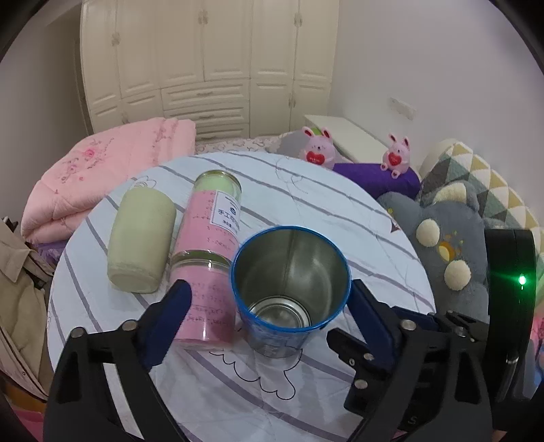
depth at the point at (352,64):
126.7 centimeters
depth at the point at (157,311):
7.9 centimeters
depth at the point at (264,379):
14.8 centimeters
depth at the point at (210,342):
13.2 centimeters
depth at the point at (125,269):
16.4 centimeters
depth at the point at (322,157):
60.0 centimeters
